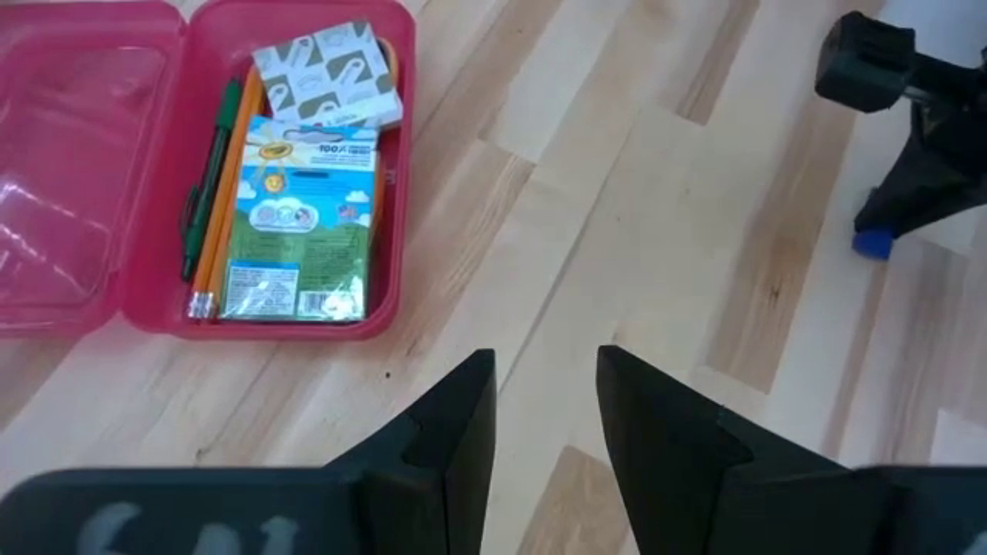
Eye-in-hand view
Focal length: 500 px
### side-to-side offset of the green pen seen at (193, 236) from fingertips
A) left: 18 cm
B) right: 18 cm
A

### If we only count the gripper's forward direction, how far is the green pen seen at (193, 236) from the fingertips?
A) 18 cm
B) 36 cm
A

